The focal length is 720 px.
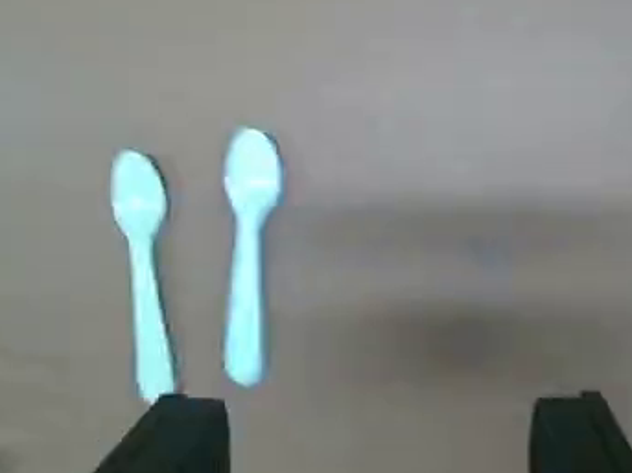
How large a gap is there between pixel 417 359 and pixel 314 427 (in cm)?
7.8

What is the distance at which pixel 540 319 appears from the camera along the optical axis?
0.42 meters

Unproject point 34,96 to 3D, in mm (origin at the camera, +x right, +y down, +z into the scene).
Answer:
(-173, -88, 469)

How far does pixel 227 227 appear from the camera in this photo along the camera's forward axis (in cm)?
45.3

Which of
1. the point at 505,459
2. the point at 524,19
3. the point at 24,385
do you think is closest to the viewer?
the point at 524,19

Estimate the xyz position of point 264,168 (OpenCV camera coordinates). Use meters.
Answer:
(-0.030, -0.042, 0.439)

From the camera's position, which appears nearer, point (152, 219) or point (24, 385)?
point (152, 219)

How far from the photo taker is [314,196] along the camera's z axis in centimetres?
43.7

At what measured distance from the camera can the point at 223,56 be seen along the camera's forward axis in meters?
0.44

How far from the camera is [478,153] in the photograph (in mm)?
412

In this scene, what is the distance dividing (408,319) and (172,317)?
14.8cm

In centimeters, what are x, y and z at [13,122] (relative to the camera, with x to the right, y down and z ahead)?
(-18.7, -7.3, 47.5)

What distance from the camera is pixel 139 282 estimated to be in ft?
1.53

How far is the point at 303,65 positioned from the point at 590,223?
0.20 m

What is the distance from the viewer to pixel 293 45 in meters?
0.43

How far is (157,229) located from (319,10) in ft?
0.55

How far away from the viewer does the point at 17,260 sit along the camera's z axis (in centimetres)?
48.6

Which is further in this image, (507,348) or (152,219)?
(152,219)

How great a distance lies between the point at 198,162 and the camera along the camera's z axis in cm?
45.1

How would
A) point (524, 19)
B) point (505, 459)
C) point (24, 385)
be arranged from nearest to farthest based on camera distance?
point (524, 19), point (505, 459), point (24, 385)

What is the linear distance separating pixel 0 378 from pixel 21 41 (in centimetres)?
21.5

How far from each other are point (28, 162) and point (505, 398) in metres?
0.33

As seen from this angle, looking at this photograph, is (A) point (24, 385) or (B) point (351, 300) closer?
(B) point (351, 300)
